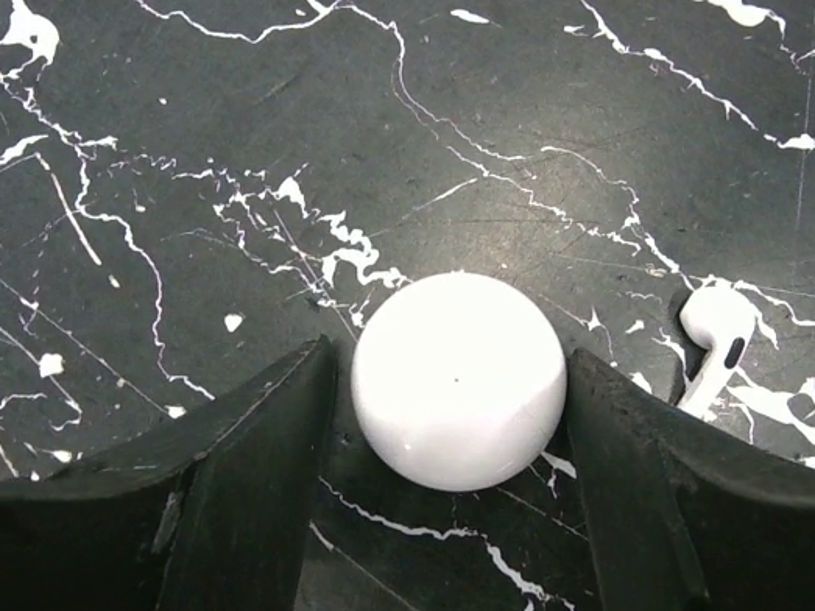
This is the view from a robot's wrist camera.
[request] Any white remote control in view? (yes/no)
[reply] No.
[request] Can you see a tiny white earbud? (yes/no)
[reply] Yes.
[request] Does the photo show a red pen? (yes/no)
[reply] No.
